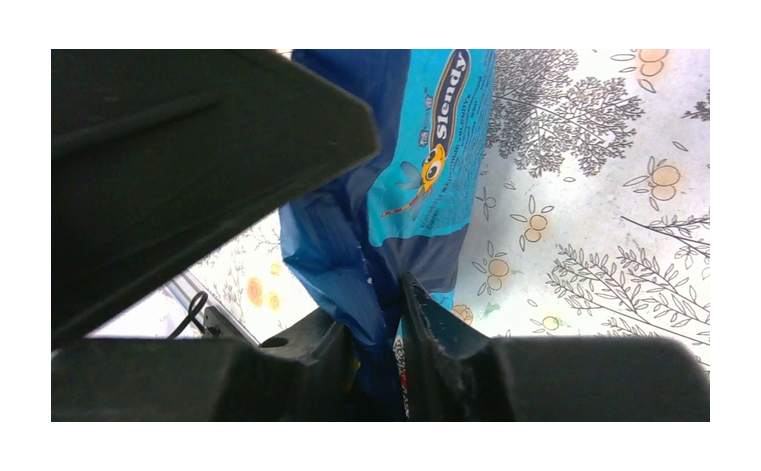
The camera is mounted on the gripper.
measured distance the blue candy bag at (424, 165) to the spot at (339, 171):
0.06 m
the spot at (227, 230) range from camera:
0.06 m
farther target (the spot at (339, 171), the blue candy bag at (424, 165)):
the blue candy bag at (424, 165)
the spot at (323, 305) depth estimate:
0.09 m
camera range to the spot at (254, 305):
0.40 m
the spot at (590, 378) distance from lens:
0.03 m
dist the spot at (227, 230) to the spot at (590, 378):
0.06 m
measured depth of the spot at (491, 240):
0.21 m
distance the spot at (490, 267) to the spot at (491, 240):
0.02 m
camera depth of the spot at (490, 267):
0.21 m
